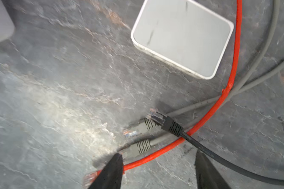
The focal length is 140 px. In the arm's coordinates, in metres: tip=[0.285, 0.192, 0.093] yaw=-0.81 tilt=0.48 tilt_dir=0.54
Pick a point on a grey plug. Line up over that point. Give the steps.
Grey plug: at (140, 147)
Going straight down, the gripper lands at: (149, 123)
Gap right in the picture ≈ -0.012 m
Gap up in the picture ≈ -0.027 m
Picture right, in the arm's axes = (cos(yaw), sin(yaw)) = (cos(-0.81), sin(-0.81)) = (0.689, -0.724)
Picture up, in the arm's axes = (-sin(yaw), cos(yaw)) = (0.724, 0.689)
Move = gap right * picture right + gap up * picture up = -0.012 * (0.689, -0.724) + (-0.027) * (0.724, 0.689) = (-0.028, -0.010) m
New position = tip + move = (0.285, 0.192) + (-0.028, -0.010) = (0.257, 0.182) m
Length of the move = sqrt((-0.028)^2 + (-0.010)^2) = 0.030 m
Lined up before moving (within 0.02 m)? 0.030 >= 0.02, so no
